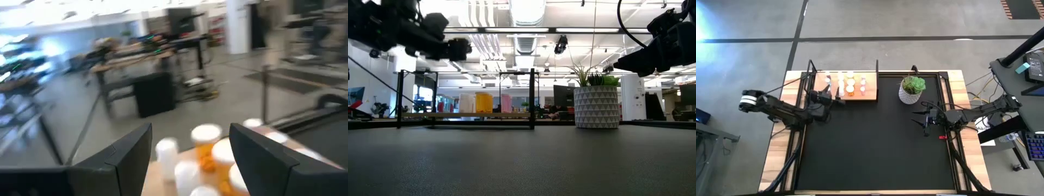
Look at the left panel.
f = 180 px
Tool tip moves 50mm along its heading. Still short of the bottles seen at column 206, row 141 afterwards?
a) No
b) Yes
b
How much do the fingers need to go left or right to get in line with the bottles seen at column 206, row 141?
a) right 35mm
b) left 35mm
a
